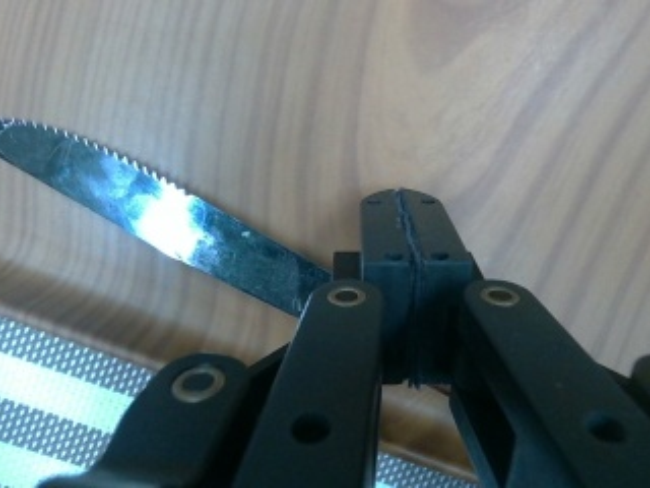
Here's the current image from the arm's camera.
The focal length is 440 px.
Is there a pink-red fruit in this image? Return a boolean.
False
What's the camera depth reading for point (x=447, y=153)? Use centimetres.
10.4
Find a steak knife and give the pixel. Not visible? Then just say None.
(x=141, y=204)
